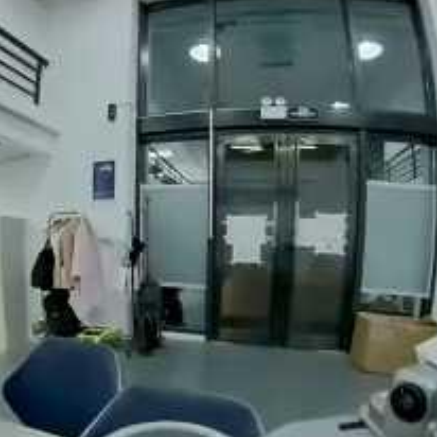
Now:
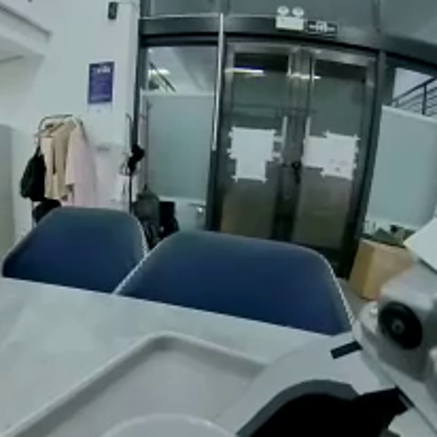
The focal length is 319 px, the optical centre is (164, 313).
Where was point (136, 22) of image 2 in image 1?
[134, 122]
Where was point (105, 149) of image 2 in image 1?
[108, 242]
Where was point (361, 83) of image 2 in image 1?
[345, 160]
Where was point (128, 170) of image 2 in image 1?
[130, 262]
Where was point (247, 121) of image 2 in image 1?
[240, 207]
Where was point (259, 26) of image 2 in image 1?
[245, 118]
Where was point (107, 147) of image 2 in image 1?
[110, 240]
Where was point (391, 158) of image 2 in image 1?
[380, 229]
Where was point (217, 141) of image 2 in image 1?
[213, 228]
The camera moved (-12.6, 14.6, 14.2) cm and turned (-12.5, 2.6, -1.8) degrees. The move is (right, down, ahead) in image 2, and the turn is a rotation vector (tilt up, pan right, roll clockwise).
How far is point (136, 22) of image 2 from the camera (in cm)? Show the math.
In image 1: (134, 122)
Lens distortion: too large to triangulate
Depth ≈ 279.8 cm
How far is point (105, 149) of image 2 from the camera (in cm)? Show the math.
In image 1: (108, 242)
Lens distortion: too large to triangulate
Depth ≈ 315.8 cm
